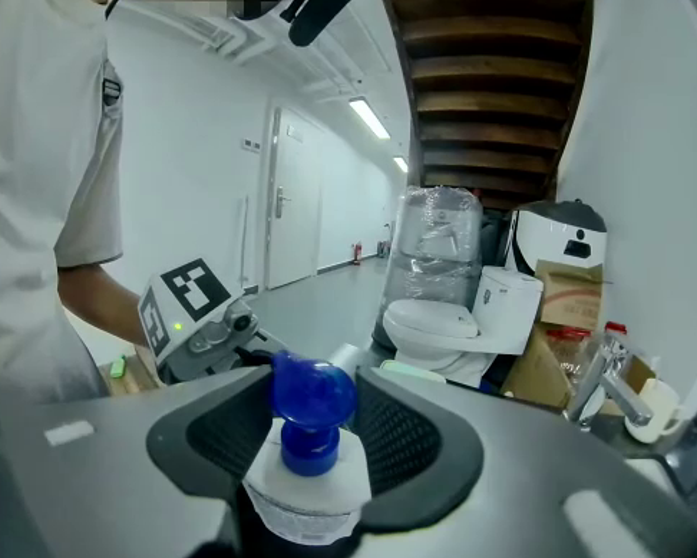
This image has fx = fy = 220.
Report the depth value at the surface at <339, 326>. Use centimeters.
Estimated at 174.2 centimeters.

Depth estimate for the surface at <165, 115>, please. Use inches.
Roughly 36.3 inches from the viewpoint.

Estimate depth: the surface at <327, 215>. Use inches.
It's 117.3 inches away.

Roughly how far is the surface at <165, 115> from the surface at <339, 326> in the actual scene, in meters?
It comes to 2.049 meters.

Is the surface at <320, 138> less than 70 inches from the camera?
no

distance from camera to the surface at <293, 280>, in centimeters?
Its depth is about 257.3 centimeters.

